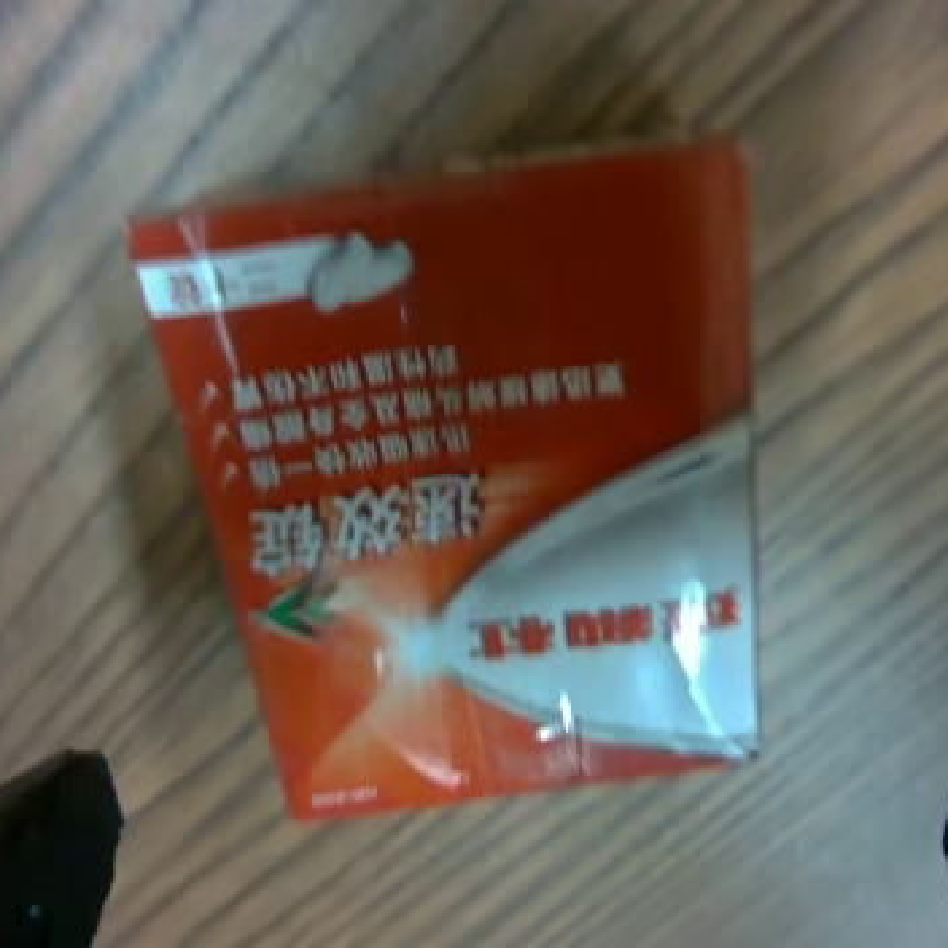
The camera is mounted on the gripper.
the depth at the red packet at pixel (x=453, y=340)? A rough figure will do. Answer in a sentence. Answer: It's 105 mm away.
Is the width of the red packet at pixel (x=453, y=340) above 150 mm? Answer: no
